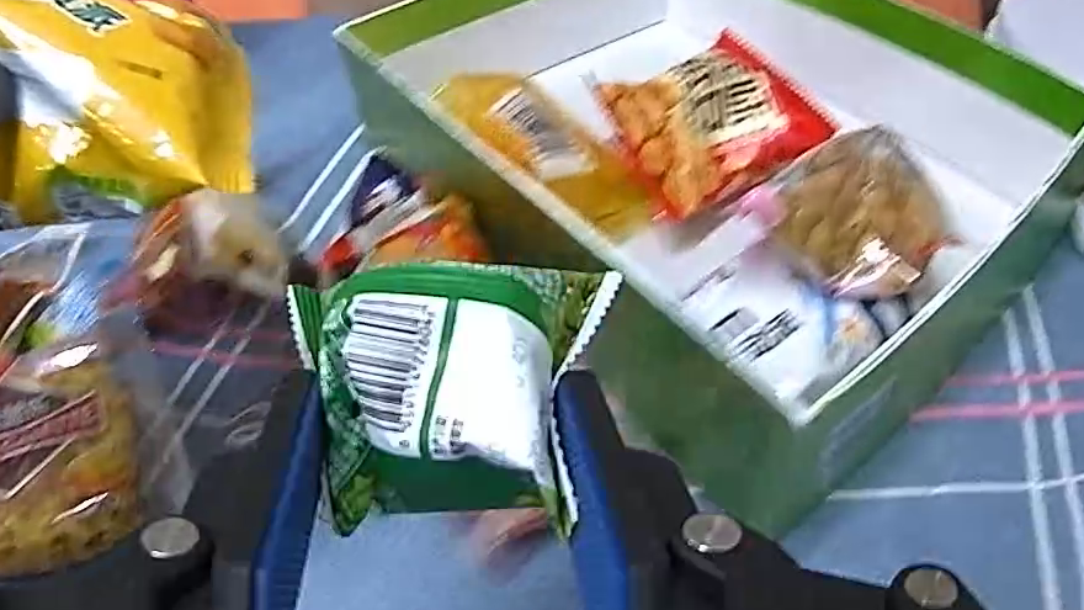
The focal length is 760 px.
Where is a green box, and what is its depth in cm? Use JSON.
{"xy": [622, 5], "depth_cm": 42.7}
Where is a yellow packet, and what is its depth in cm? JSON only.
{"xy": [129, 94], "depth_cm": 14.0}
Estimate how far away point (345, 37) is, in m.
0.35
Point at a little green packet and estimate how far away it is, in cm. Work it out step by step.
Location: (437, 367)
Opposite edges: (452, 509), (454, 264)
Size in the image = sqrt((454 - 452)**2 + (509 - 264)**2) = 245 px
Physical size ~ 3.8 cm
Distance = focal length * physical size / size in the image = 760 * 3.8 / 245 = 11.8 cm
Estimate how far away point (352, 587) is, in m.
0.21
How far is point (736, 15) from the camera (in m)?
0.39
